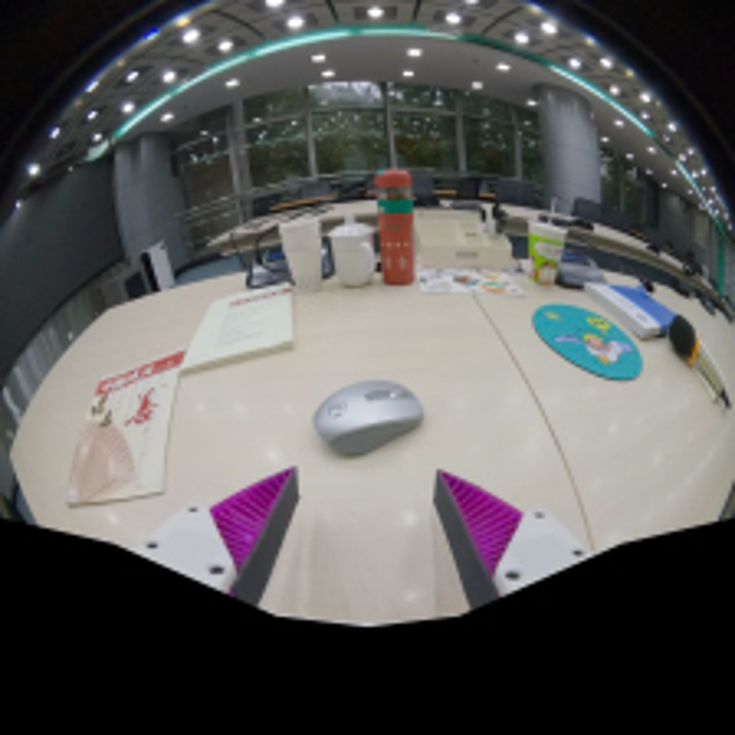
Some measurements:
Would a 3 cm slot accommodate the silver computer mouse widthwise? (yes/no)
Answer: No.
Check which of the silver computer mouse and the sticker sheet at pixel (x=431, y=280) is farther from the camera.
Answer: The sticker sheet.
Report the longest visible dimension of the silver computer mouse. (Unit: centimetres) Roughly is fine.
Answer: 9 cm.
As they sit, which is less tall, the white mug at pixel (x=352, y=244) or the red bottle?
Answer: The white mug.
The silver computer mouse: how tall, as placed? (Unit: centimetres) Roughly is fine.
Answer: 3 cm.
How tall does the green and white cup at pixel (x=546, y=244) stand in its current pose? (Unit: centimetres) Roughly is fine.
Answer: 13 cm.
